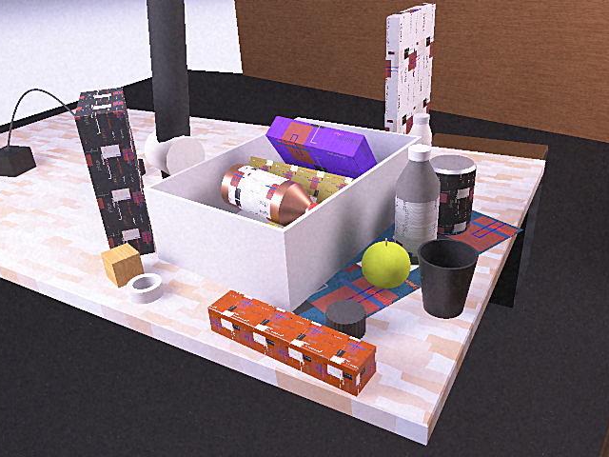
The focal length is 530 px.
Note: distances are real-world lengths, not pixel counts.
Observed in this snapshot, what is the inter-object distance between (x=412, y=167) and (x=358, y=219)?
4.49 inches

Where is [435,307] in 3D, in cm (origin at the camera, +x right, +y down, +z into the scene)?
(16.1, 9.7, 65.0)

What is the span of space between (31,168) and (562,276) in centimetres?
206.2

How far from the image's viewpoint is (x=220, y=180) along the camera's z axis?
88.3cm

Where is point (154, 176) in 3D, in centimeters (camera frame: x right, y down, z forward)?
(-32.0, -11.1, 112.3)

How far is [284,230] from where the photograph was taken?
0.63m

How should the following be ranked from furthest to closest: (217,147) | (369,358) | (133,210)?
(217,147) > (133,210) > (369,358)

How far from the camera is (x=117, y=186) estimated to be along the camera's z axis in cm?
77.3

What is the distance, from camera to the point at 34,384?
187.1cm

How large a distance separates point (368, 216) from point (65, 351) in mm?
1661

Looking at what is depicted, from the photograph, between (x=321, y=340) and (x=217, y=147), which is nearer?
(x=321, y=340)

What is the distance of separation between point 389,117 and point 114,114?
154.4cm

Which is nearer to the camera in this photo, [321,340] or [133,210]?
[321,340]

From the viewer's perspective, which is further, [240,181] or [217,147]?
[217,147]

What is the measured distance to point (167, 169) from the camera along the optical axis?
93.2 centimetres

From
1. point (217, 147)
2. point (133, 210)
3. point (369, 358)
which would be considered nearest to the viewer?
point (369, 358)

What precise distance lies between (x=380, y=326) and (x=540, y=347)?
1.49 meters

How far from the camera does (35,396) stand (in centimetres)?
181.8

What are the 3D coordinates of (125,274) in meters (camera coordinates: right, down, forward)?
(-0.258, 0.066, 0.755)

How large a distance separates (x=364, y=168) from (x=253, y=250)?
0.799 ft

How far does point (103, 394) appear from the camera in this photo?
1.81 metres

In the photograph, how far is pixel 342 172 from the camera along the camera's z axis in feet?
2.77

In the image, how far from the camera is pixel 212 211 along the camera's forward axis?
27.14 inches
